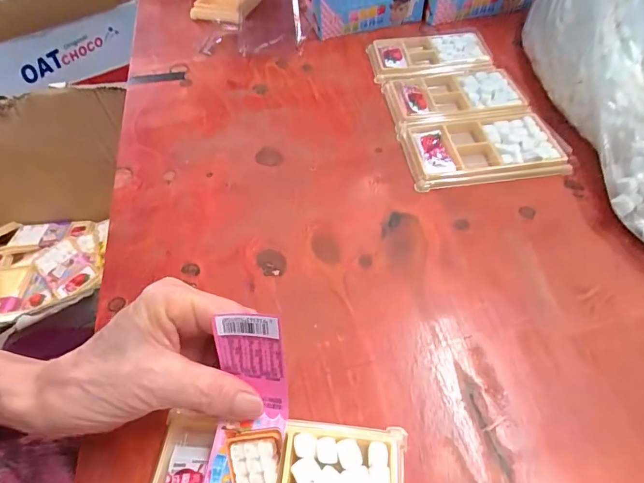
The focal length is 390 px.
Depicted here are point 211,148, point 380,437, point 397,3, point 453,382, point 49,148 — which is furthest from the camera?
point 49,148

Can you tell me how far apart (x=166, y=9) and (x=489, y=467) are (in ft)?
2.493

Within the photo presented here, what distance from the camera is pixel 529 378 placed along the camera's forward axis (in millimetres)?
241

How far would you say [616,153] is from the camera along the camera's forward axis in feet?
1.019

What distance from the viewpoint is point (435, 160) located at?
1.134 feet

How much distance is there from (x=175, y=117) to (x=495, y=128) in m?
0.332

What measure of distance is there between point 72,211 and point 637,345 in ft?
2.967

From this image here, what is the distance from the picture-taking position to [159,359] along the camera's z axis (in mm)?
186

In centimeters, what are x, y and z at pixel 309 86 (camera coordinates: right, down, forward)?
(-1.5, -18.3, 45.4)

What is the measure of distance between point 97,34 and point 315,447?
1.507m

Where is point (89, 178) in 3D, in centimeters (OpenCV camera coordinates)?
(-44.6, -12.1, 74.0)

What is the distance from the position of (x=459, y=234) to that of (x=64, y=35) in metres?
1.440

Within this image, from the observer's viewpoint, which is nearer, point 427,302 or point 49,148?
point 427,302

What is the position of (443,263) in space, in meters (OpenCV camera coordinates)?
(0.092, 0.017, 0.294)

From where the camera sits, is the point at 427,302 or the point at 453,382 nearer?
the point at 453,382

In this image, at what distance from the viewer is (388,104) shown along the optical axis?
0.413 metres

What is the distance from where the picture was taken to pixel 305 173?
362 millimetres

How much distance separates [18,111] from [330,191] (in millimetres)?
568

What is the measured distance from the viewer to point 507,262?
0.290 m

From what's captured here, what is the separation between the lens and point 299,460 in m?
0.205

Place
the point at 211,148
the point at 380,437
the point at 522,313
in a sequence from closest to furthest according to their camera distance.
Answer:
the point at 380,437
the point at 522,313
the point at 211,148

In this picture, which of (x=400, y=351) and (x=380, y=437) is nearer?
(x=380, y=437)

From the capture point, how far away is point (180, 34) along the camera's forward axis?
0.668m
